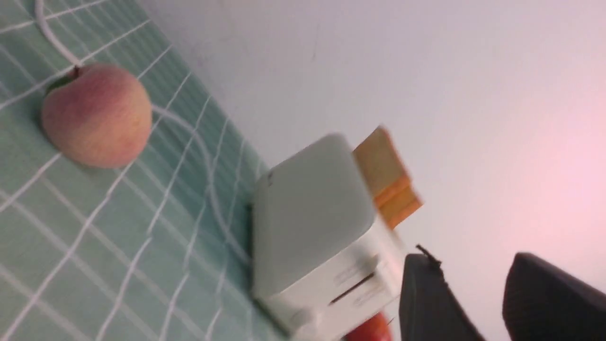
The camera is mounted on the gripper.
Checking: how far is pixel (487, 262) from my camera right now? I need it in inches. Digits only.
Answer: 36.5
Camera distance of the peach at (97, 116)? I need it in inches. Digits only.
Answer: 11.8
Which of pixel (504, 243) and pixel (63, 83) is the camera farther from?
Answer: pixel (504, 243)
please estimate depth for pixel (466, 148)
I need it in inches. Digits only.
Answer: 31.5
